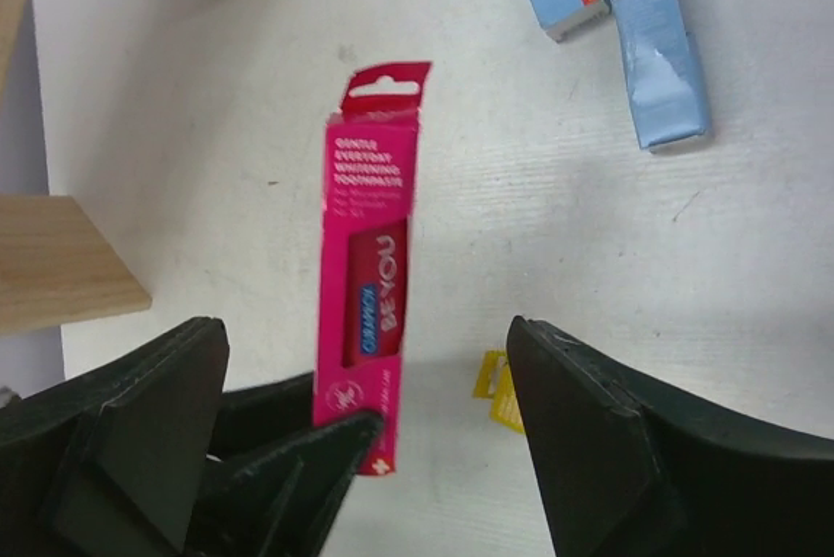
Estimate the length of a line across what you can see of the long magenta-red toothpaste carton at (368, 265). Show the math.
True size ≈ 3.4 cm
Opposite edges: (322, 262), (407, 269)
Size in pixels = √((407 − 322)² + (269 − 262)²) = 85 px
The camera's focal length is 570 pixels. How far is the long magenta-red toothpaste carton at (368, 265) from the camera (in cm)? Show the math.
Depth = focal length × true size ÷ size in pixels = 570 × 3.4 ÷ 85 = 22.8 cm
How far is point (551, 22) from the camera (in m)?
0.334
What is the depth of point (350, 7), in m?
0.454
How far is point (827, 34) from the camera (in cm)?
28.9
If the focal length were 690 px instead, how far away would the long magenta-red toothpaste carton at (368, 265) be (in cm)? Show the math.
Depth = focal length × true size ÷ size in pixels = 690 × 3.4 ÷ 85 = 27.6 cm
